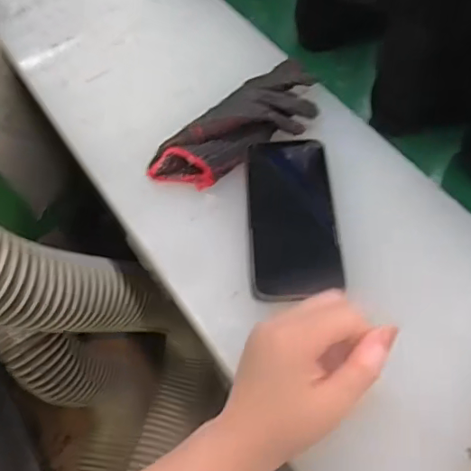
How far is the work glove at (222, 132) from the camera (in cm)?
51.1
